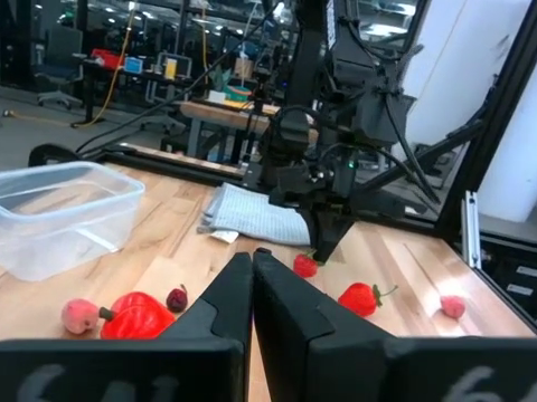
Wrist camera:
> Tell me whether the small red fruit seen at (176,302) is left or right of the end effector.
left
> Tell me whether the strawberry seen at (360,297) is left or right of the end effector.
right
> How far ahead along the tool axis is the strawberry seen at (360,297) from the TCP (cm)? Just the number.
26.6
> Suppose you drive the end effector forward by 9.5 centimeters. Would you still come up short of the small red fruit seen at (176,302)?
yes
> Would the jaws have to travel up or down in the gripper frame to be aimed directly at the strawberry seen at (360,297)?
down
